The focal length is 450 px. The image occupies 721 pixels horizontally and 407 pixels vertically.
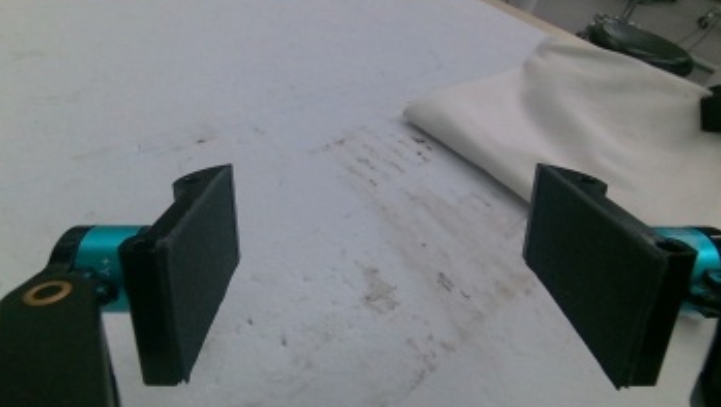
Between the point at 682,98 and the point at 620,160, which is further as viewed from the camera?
the point at 682,98

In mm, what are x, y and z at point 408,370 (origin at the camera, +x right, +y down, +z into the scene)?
(16, 59, 160)

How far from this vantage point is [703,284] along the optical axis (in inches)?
3.07

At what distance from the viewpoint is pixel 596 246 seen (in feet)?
0.287

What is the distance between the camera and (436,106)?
28.2cm

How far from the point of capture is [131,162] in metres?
0.205

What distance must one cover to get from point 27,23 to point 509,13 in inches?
18.99

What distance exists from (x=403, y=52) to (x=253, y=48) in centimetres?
12.6

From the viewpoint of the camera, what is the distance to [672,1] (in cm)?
374.3

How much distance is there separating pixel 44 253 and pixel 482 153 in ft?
0.711

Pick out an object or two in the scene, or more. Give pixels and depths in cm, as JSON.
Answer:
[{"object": "cloth", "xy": [606, 106], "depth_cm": 30.8}]

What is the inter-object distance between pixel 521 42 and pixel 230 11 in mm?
290

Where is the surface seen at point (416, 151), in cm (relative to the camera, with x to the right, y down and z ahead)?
(3.2, -3.1, 26.5)

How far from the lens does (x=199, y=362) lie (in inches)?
5.72

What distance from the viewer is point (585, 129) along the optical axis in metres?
0.289

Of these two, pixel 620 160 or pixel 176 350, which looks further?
pixel 620 160

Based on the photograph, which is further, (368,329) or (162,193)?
(162,193)

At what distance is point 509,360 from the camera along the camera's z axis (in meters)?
0.173
